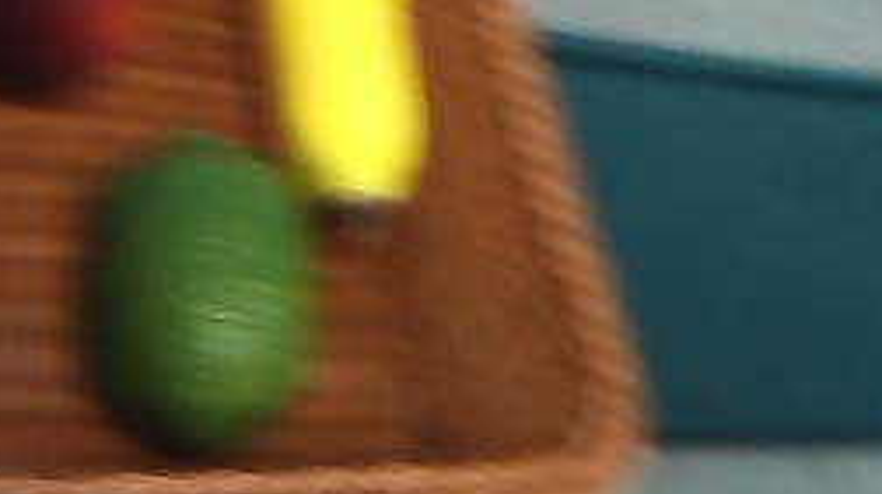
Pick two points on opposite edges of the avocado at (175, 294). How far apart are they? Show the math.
Actual span: about 5.2 cm
Edges: (89, 294), (313, 294)
Apparent span = 313 - 89 = 224 px
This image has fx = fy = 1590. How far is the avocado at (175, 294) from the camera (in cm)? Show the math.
Distance from the camera = focal length * actual span / apparent span = 1590 * 5.2 / 224 = 36.9 cm
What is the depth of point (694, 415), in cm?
47.9
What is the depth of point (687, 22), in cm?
60.1
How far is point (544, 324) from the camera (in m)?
0.406
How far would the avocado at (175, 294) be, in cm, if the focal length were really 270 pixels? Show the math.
Distance from the camera = focal length * actual span / apparent span = 270 * 5.2 / 224 = 6.3 cm
